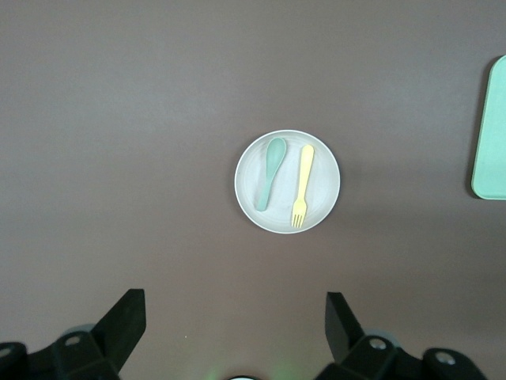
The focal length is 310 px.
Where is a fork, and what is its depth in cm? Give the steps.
Location: (308, 150)
Opposite edges: (297, 227), (307, 145)
Size in the image = √((307 − 297)² + (227 − 145)²) = 83 px
Real size ≈ 16.1 cm
Distance = focal length × real size ÷ size in the image = 310 × 16.1 ÷ 83 = 60.1 cm
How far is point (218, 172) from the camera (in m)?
0.60
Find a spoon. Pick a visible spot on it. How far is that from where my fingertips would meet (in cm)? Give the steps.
Where the fingertips would meet: at (236, 309), depth ≈ 16.4 cm
Spoon: at (277, 150), depth ≈ 57.7 cm
Ahead = object depth − fingertip depth = 57.7 − 16.4 = 41.3 cm
Right of the fingertips ≈ 5.1 cm
Down from the fingertips ≈ -14.4 cm
Total distance = √(ahead² + right² + down²) = √(41.3² + 5.1² + (-14.4)²) = 44.0 cm
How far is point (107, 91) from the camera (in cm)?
57.4
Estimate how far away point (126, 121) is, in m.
0.58
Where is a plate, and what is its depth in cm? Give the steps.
Location: (324, 185)
Opposite edges: (235, 181), (340, 181)
Size in the image = 340 − 235 = 105 px
Real size ≈ 20.1 cm
Distance = focal length × real size ÷ size in the image = 310 × 20.1 ÷ 105 = 59.3 cm
